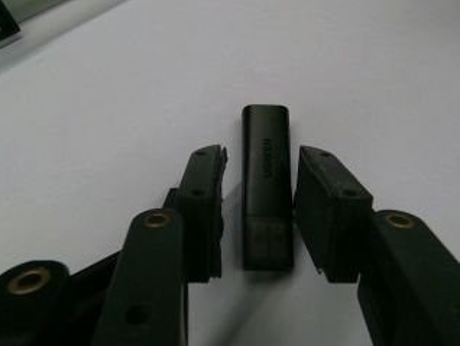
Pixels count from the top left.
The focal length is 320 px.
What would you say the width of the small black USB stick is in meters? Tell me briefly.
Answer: The small black USB stick is approximately 0.016 m in width.
